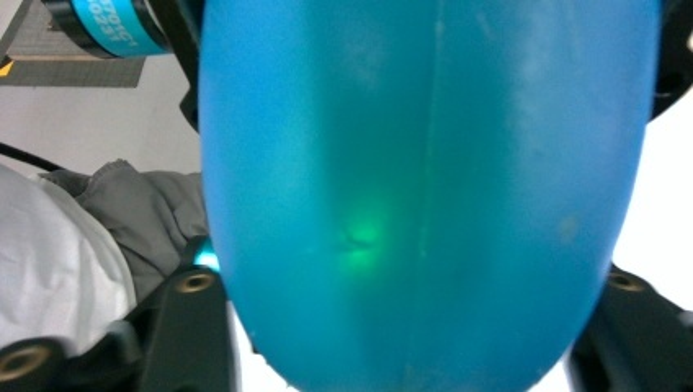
viewer distance to point [345, 128] (mm) = 46
viewer distance to point [631, 304] (mm) = 64
viewer distance to point [116, 116] (mm) = 1800
